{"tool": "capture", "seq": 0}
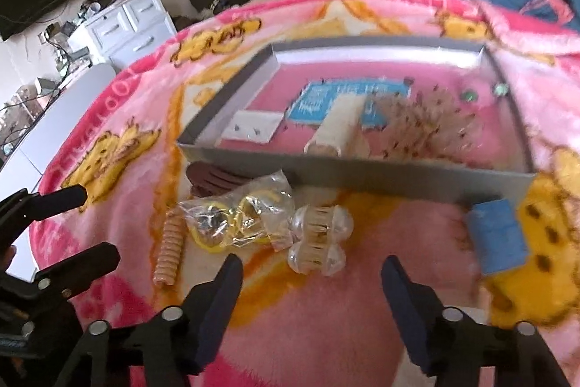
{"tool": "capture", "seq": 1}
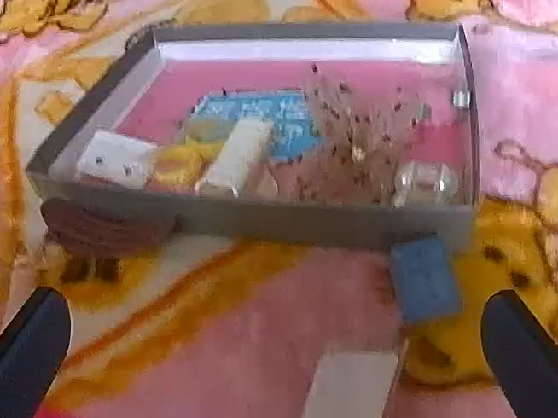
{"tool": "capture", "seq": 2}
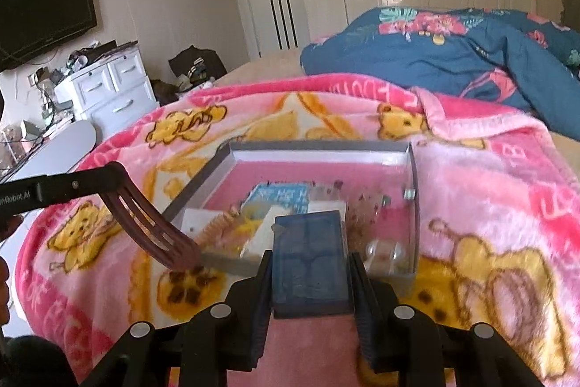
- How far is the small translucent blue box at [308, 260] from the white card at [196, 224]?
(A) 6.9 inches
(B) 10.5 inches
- (B) 10.5 inches
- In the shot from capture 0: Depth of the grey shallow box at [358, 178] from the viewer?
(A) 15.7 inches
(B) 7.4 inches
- (B) 7.4 inches
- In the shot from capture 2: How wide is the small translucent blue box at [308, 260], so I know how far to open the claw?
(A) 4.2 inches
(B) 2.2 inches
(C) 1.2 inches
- (C) 1.2 inches
